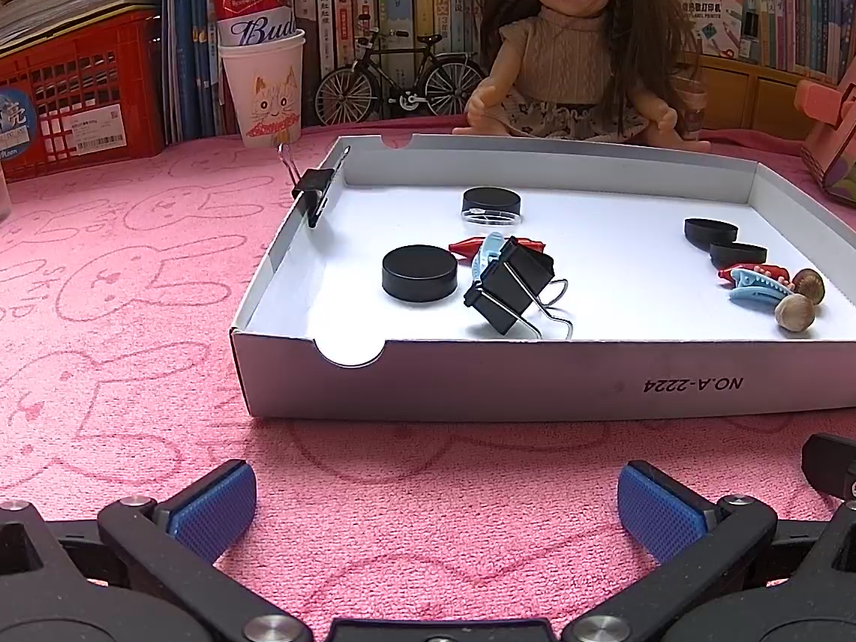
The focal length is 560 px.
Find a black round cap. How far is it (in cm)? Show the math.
Location: (418, 273)
Opposite edges: (382, 274), (456, 274)
Size in pixels = 456 - 382 = 74 px
Physical size: about 3.2 cm
Distance = focal length * physical size / size in pixels = 560 * 3.2 / 74 = 24.2 cm
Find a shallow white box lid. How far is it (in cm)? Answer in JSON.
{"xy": [595, 385], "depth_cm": 17.2}
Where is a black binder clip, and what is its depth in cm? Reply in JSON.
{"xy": [512, 294], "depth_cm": 21.1}
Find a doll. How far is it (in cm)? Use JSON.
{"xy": [569, 55], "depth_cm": 42.9}
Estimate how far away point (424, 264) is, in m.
0.24
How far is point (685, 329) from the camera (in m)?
0.23
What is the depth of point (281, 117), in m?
0.45
